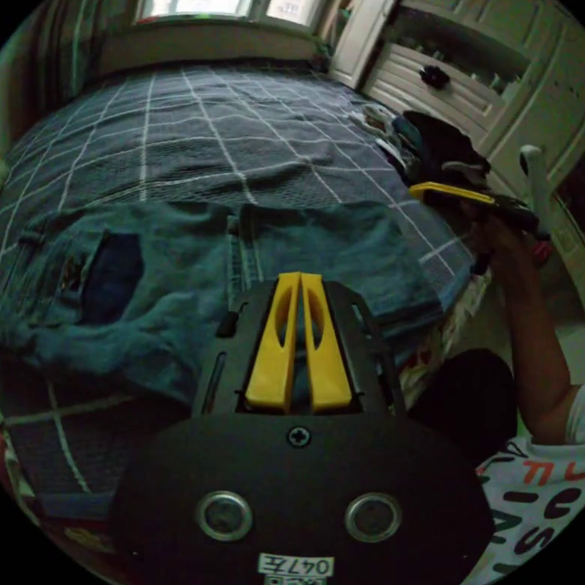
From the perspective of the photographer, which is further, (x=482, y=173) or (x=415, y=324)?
(x=482, y=173)

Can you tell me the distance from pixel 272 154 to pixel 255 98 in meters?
0.560

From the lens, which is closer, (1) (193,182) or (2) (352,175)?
(1) (193,182)

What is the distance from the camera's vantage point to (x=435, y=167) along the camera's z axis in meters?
0.483

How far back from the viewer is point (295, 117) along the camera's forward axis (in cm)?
64.1

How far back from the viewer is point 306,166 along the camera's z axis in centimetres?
45.8

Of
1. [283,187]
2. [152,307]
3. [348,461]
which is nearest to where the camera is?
[348,461]

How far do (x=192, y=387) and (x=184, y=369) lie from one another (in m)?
0.018

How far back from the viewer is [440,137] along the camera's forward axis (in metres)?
0.490

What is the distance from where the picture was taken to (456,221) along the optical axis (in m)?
0.580

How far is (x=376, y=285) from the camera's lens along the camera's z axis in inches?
12.35

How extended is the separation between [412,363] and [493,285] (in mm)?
567

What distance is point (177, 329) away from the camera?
199 millimetres

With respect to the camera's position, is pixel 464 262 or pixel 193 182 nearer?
pixel 193 182

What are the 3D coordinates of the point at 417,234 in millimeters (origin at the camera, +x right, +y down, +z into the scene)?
(316, -143, 464)

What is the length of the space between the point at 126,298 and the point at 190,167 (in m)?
0.305

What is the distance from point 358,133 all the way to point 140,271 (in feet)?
3.070

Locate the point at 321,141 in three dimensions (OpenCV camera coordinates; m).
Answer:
(0.089, -0.487, 0.572)

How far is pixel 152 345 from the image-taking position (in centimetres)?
17.5

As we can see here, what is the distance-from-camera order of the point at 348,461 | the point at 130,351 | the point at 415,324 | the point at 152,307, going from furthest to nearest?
the point at 415,324 > the point at 152,307 > the point at 130,351 > the point at 348,461

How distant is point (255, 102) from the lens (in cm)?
64.4

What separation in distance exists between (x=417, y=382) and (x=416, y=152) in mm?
693

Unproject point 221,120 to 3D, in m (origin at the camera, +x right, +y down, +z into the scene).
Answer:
(-0.225, -0.517, 0.489)
